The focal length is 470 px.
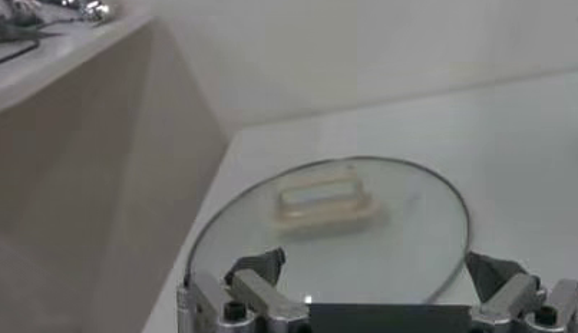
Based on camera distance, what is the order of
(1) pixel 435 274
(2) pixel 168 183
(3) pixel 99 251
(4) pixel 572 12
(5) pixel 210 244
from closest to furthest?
(1) pixel 435 274, (5) pixel 210 244, (4) pixel 572 12, (2) pixel 168 183, (3) pixel 99 251

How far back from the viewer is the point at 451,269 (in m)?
0.391

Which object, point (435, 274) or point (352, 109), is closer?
point (435, 274)

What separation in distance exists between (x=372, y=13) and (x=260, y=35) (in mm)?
164

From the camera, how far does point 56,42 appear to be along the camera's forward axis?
55.6 centimetres

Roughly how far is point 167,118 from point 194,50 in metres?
0.125

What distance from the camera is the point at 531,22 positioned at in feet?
2.045

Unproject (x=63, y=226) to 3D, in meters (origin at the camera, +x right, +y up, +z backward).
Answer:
(-0.397, -0.105, -0.914)

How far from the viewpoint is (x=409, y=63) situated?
0.679 metres

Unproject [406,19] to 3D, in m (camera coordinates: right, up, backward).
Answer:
(0.167, 0.209, -0.647)

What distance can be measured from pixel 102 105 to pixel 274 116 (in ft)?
0.874

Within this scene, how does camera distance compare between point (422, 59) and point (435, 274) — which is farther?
point (422, 59)

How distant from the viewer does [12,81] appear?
1.439 feet

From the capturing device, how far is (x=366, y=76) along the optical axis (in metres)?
0.699

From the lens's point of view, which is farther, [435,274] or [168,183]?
[168,183]

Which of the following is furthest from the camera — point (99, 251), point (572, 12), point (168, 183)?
point (99, 251)

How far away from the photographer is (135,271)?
3.143ft

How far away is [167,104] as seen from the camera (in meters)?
0.763

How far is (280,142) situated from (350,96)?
5.29 inches

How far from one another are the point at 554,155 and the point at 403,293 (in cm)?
24.9

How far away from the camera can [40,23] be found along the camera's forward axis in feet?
2.054

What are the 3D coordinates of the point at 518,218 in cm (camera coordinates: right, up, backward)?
(21.6, -5.0, -42.0)

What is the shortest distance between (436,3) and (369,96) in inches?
6.66
